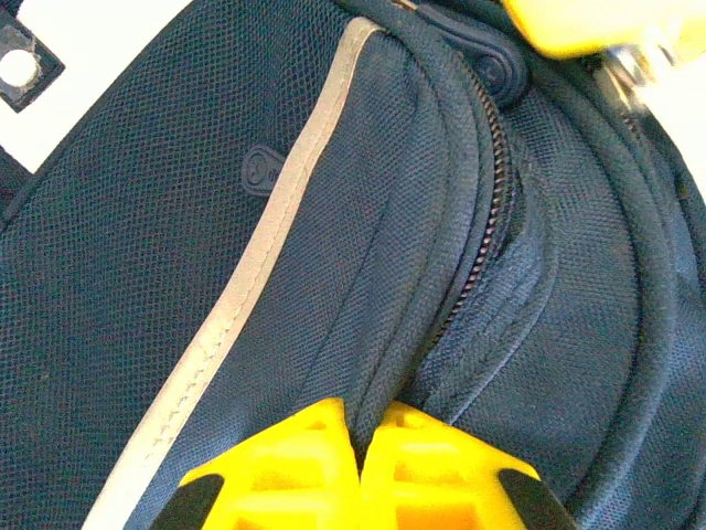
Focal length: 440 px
Report the depth value at point (164, 509). Give it in mm. Leave out the unit. 56
Let me know the depth of point (413, 319). Give it in mm. Leave out the unit. 83
Which is closer: point (36, 269), point (213, 347)? point (213, 347)
What's the additional depth of point (160, 260) compared with point (571, 316) (mm)? Leave out the unit. 32
What's the spatial distance between point (164, 509) and point (571, 316) (mm)? Leave out the unit. 90
What distance separates point (221, 375) from the camera (mm)? Leave out the unit. 118
